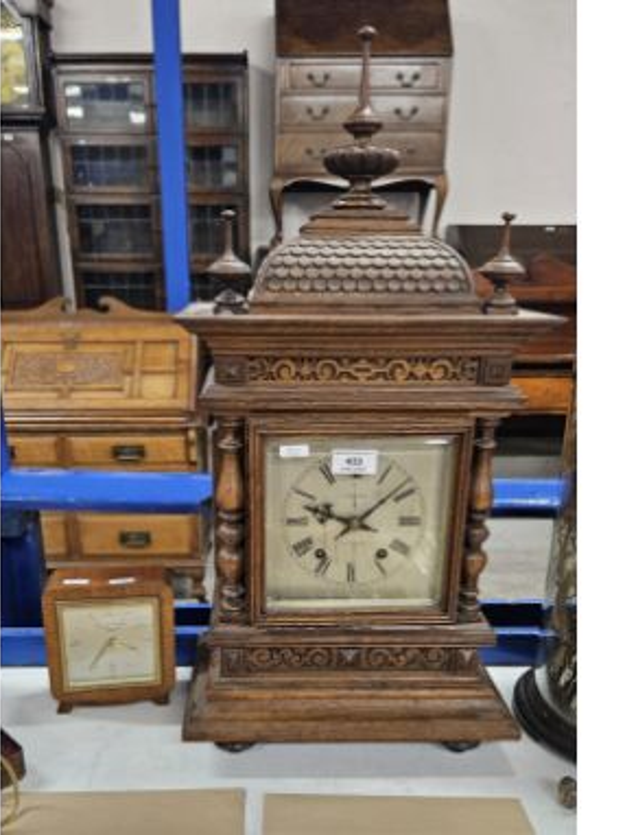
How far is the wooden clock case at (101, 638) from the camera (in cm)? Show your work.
Edges: (108, 566), (108, 705)
True size ~ 19.0 cm
Size in pixels = 705 - 566 = 139 px
Focal length ~ 640 px
Distance from the camera = focal length * true size / size in pixels = 640 * 19.0 / 139 = 87.5 cm
